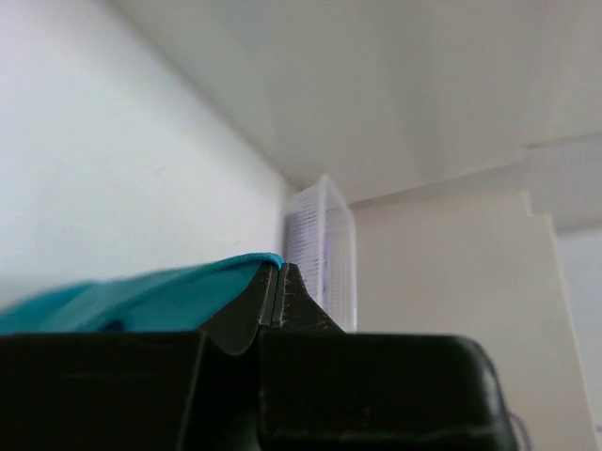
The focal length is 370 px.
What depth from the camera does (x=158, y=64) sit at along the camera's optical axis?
1.734 feet

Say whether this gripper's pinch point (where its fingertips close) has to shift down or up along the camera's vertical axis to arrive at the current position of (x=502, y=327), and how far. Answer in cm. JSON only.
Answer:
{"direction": "down", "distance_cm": 20.4}

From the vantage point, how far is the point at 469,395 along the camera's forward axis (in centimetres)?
3.1

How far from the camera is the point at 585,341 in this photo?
123.5cm

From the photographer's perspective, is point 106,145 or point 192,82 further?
point 192,82

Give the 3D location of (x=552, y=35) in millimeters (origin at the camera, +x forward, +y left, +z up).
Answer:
(548, -388, 291)

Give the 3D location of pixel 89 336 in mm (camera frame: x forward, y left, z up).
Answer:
(35, 19, -10)

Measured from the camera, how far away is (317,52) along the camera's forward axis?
55.2 centimetres

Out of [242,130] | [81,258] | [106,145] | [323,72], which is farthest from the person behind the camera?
[242,130]

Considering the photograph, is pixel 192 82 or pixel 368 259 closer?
pixel 192 82

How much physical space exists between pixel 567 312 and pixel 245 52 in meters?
0.827

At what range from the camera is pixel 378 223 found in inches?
40.12

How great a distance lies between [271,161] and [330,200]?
19.7 cm

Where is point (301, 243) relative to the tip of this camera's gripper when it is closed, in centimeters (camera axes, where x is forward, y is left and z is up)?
(66.4, -2.2, -1.6)

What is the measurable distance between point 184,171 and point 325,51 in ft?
0.912

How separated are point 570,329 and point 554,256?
0.526 ft

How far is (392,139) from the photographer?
77.5cm

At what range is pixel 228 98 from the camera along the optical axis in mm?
633

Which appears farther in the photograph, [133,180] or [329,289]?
[329,289]

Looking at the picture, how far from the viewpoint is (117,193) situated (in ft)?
1.416

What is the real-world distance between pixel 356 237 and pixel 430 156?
0.982 feet

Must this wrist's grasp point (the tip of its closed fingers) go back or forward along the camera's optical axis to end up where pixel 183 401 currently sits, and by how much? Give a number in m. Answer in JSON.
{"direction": "back", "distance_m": 0.114}

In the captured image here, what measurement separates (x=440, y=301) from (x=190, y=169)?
664mm

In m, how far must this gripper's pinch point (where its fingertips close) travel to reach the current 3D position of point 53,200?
0.315

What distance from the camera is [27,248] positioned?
0.331 meters

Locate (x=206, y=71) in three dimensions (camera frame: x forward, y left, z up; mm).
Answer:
(576, 137, 247)

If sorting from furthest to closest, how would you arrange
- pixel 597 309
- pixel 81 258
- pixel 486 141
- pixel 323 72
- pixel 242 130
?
pixel 597 309 > pixel 486 141 > pixel 242 130 > pixel 323 72 > pixel 81 258
